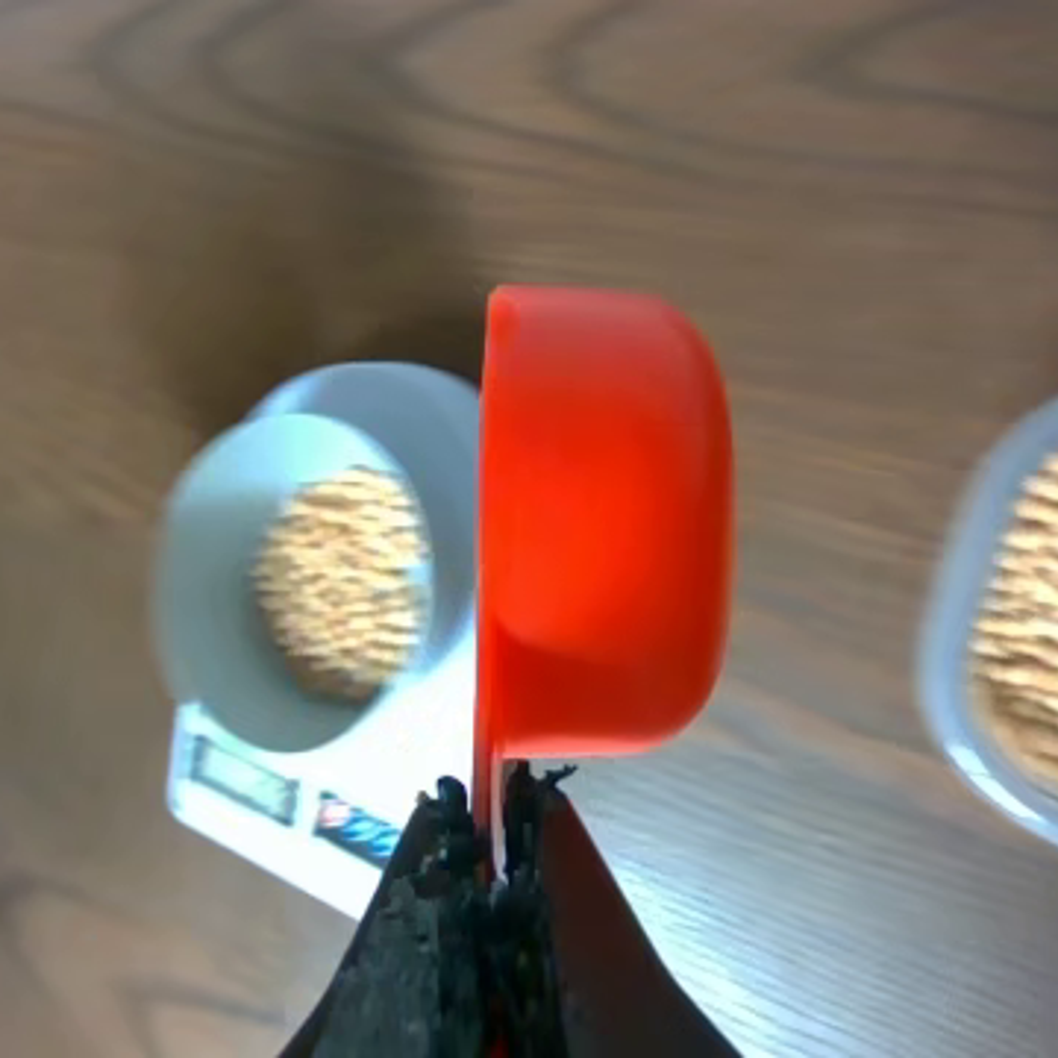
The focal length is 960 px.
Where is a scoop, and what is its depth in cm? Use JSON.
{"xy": [606, 445], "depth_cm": 10.4}
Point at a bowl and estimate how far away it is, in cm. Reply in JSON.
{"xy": [274, 454], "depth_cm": 35.9}
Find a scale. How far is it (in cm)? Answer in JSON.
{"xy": [307, 809], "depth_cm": 40.1}
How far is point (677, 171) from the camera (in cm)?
35.9
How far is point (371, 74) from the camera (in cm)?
43.4
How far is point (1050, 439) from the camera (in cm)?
23.6
